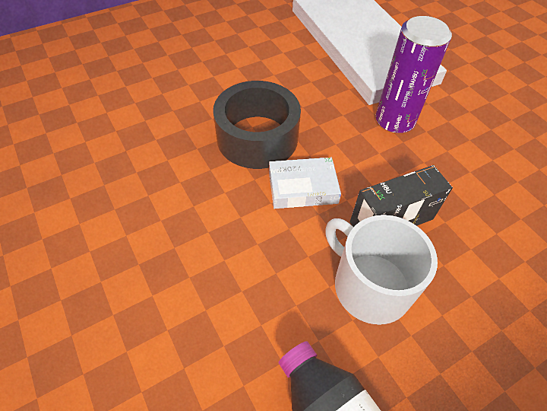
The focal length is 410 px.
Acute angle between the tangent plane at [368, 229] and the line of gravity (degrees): 0
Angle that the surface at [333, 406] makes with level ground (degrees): 7
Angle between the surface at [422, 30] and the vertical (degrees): 90
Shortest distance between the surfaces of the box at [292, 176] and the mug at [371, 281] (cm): 5
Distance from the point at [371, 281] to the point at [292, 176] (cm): 14
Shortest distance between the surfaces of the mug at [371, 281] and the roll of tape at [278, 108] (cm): 12
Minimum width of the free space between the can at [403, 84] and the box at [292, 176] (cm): 10
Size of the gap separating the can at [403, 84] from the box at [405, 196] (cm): 10
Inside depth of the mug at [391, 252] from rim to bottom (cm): 7
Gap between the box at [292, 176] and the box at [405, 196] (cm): 3
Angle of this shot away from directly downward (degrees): 35
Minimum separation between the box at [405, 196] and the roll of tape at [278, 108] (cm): 11
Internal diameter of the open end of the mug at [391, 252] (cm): 7
